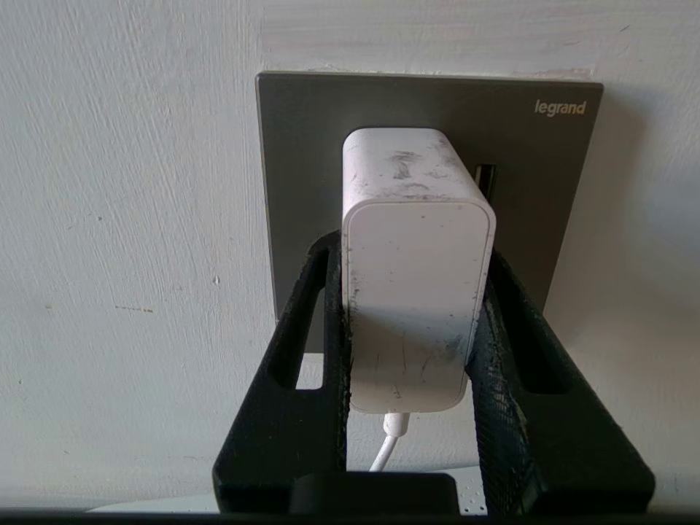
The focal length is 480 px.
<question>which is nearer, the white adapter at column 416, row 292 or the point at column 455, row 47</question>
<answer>The white adapter at column 416, row 292.</answer>
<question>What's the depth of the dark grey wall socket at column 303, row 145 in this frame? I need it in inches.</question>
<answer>5in.</answer>
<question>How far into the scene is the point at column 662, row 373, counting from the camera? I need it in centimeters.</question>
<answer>18cm.</answer>
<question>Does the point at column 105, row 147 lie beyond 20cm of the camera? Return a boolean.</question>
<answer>False</answer>
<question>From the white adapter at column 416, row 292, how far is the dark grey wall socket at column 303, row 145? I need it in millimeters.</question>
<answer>56mm.</answer>
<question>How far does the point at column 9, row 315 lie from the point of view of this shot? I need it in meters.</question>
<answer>0.17m.</answer>
